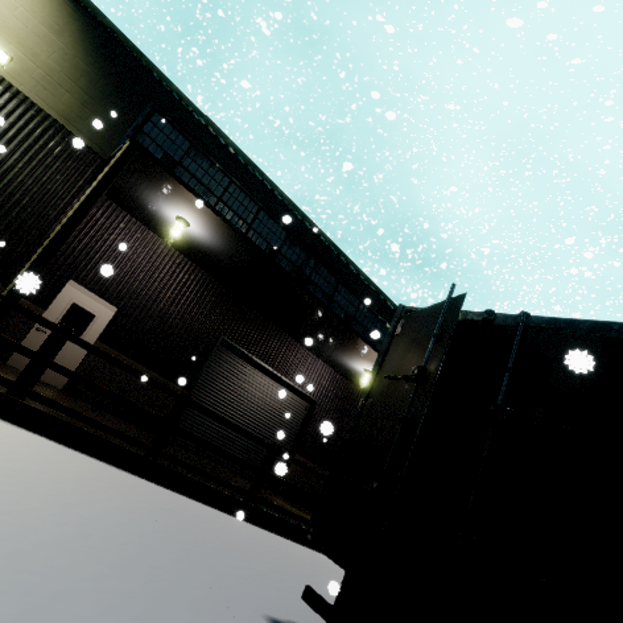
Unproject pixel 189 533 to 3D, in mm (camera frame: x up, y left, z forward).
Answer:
(-2838, 1617, 5723)

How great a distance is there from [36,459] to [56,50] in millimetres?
8514

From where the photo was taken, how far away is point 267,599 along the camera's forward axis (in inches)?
195

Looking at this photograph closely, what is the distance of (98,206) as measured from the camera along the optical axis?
1097 cm

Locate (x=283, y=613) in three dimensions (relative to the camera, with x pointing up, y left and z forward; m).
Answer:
(-3.16, 0.33, 4.86)

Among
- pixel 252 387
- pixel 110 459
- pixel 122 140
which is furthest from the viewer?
pixel 252 387

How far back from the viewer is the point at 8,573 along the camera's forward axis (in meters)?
2.69

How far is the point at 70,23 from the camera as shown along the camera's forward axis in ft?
27.8

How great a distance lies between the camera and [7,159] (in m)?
7.98

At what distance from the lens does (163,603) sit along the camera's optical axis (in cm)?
350

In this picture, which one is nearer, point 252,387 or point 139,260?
point 139,260

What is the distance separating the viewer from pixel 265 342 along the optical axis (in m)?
14.9

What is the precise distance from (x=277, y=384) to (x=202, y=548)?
10.3 metres

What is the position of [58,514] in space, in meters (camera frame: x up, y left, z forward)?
(-1.83, 2.34, 3.94)

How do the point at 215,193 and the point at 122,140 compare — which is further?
the point at 215,193

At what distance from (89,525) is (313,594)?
2251mm

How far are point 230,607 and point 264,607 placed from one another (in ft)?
2.31

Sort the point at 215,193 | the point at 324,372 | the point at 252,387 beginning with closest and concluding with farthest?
1. the point at 215,193
2. the point at 252,387
3. the point at 324,372

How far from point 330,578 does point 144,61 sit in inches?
460

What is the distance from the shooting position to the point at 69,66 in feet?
28.0

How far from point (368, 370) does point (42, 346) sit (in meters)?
10.1

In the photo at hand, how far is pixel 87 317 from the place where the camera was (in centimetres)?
1115

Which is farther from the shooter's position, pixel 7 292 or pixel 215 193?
pixel 215 193
